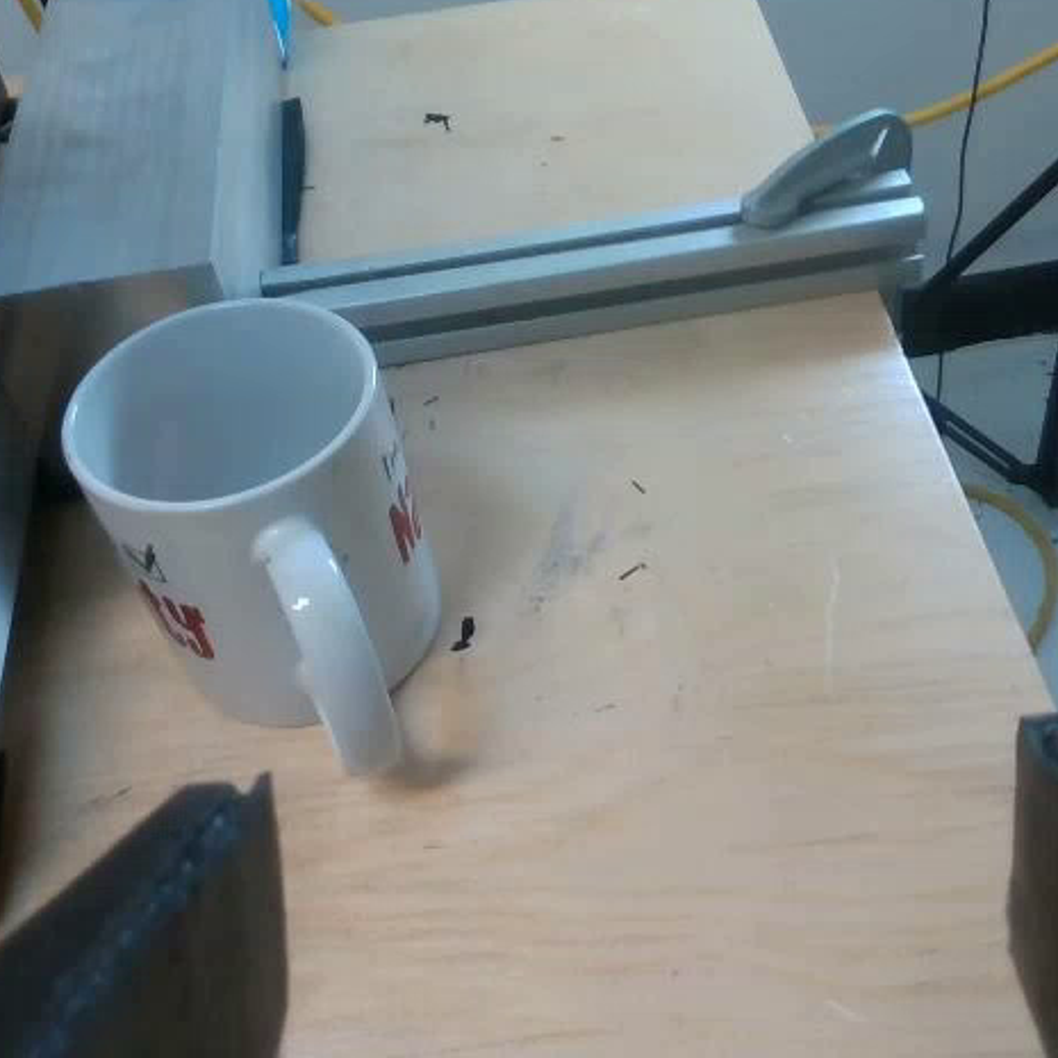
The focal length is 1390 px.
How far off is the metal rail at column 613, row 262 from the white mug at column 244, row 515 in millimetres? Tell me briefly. roughly 200mm
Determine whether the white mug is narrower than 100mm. Yes
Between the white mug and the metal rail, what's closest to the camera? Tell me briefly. The white mug is closer.
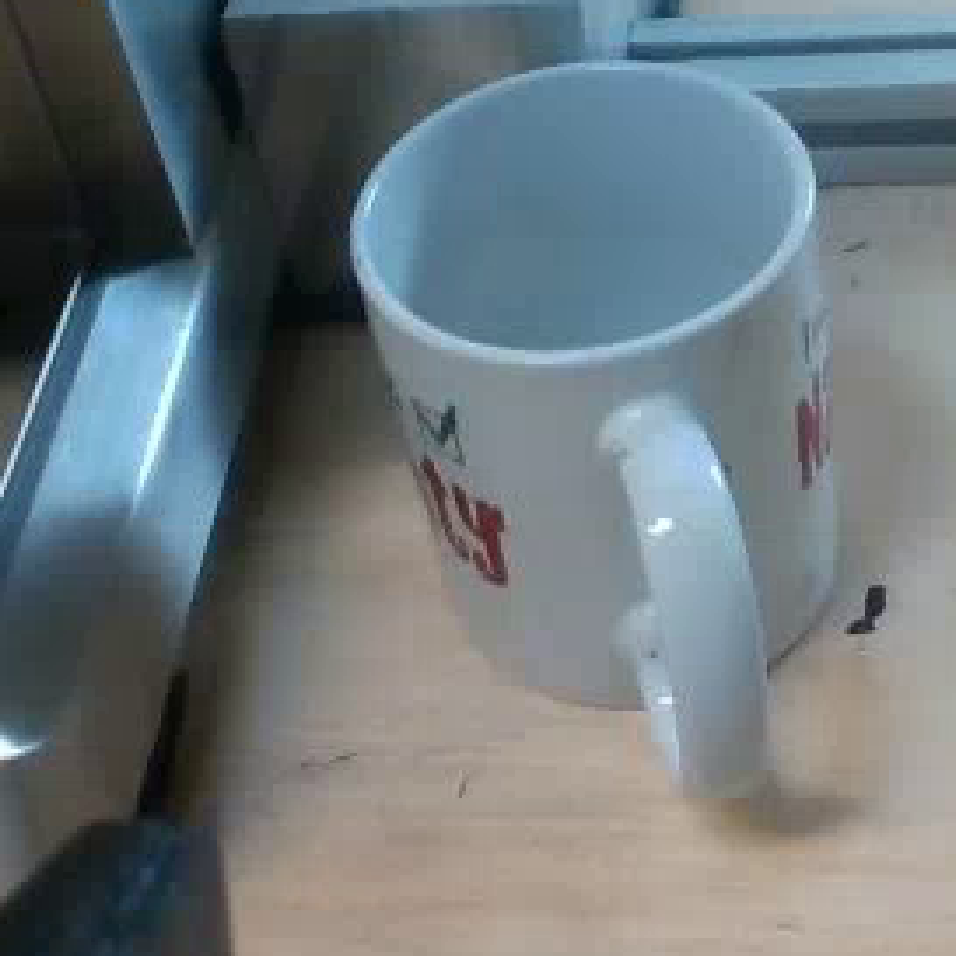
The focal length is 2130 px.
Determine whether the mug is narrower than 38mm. No
